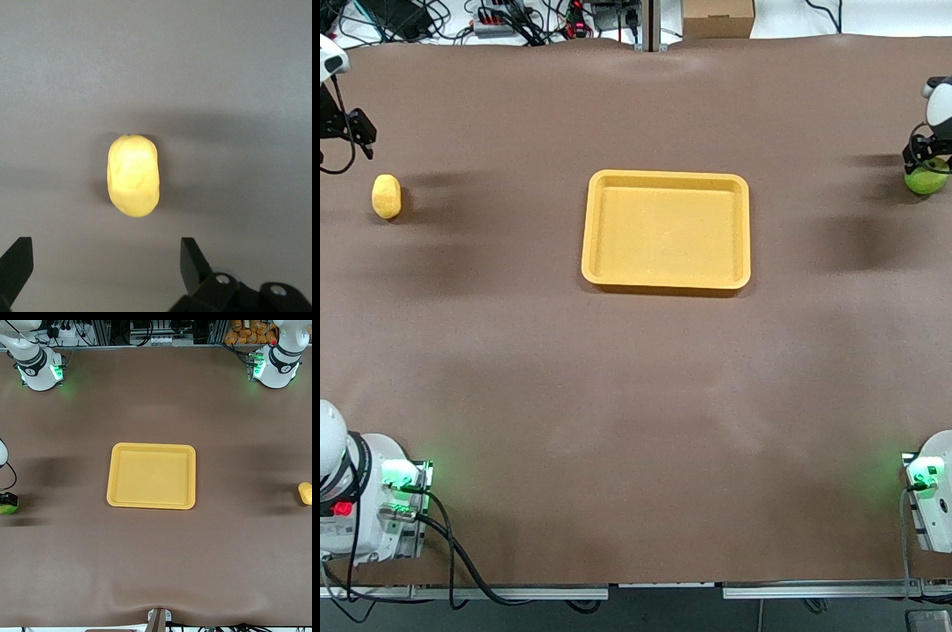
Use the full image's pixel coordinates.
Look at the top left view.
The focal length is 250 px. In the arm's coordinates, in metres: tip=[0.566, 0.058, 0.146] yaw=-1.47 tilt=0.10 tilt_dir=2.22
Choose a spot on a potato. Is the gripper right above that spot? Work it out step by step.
Potato: at (134, 175)
Where the gripper would land: (118, 213)
Offset right in the image ≈ 0.016 m
Offset up in the image ≈ 0.041 m
Image right, in the arm's axes = (cos(yaw), sin(yaw)) = (cos(-1.47), sin(-1.47)) = (0.101, -0.995)
Image up, in the arm's axes = (-sin(yaw), cos(yaw)) = (0.995, 0.101)
Move = offset right · image right + offset up · image up = 0.016 · (0.101, -0.995) + 0.041 · (0.995, 0.101) = (0.042, -0.012) m
Goal = tip + move = (0.566, 0.058) + (0.042, -0.012) = (0.608, 0.046) m
Distance to move = √(0.042² + (-0.012)²) = 0.044 m
Lined up (within 0.02 m)? 0.044 ≥ 0.02, so no
